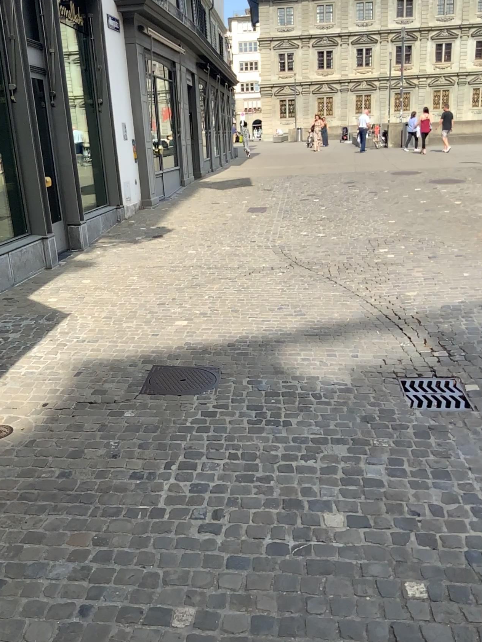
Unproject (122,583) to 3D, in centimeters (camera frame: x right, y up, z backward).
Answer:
(-45, -99, -226)

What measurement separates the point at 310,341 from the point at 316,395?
1.04m

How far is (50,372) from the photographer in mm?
4276

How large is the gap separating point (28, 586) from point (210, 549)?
710 mm

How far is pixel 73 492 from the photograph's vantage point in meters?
2.85

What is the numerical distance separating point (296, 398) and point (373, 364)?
863 millimetres

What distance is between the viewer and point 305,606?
2141 millimetres

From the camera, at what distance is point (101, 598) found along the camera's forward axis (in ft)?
7.18

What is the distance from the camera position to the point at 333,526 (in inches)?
102

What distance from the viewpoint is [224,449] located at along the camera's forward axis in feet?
10.7

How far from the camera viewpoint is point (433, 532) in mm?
2526

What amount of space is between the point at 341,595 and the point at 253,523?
1.79ft

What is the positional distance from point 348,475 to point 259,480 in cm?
44

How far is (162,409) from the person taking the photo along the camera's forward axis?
3.73m

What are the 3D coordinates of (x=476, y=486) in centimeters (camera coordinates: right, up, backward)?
(110, -78, -284)

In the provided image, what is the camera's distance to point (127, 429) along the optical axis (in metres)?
3.48

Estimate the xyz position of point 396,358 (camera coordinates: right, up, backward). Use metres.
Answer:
(1.17, -0.28, -4.58)

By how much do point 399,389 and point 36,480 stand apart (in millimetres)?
2329
